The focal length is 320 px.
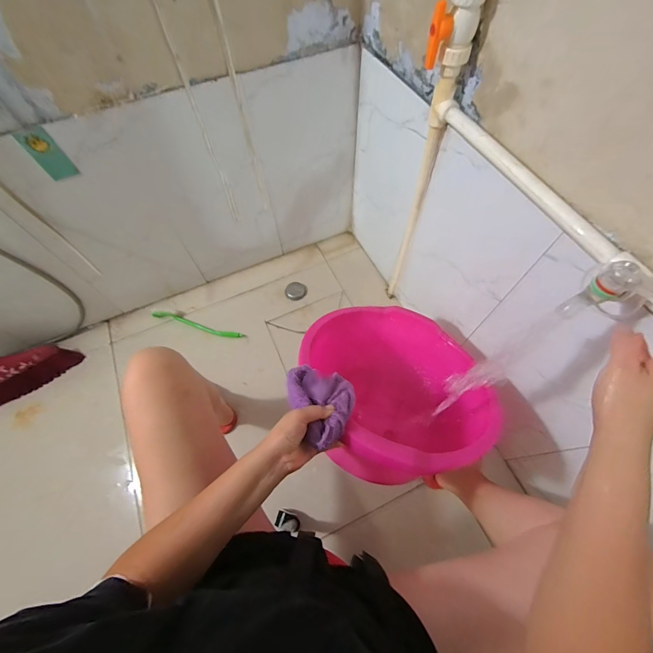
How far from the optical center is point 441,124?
60.3 centimetres

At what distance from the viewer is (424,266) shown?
35.66 inches

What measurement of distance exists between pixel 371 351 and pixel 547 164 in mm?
487

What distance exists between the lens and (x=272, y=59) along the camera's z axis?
0.712 m

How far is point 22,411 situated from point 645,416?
147.4cm

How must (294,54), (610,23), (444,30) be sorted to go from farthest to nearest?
1. (294,54)
2. (444,30)
3. (610,23)

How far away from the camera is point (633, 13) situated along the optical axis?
32.9cm

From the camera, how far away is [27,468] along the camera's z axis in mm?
1067

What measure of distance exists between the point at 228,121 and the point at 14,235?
61.1 centimetres

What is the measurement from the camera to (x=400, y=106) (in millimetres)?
714

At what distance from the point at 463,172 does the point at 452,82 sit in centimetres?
15.2

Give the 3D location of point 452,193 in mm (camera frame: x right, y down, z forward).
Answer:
(272, -288, 688)

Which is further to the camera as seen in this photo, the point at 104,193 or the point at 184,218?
the point at 184,218

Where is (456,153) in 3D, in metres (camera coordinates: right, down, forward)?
(0.255, -0.339, 0.622)

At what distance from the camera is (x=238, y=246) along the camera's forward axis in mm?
1136

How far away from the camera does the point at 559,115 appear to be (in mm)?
432

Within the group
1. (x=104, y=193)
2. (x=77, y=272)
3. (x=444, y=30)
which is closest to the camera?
(x=444, y=30)

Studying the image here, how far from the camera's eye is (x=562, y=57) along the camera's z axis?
403mm

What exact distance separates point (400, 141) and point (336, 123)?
0.778ft

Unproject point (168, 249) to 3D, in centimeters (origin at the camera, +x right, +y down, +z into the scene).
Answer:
(-52.4, -25.5, 105.8)

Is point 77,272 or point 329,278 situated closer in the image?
point 77,272

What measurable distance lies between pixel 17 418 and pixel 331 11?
1.441 metres
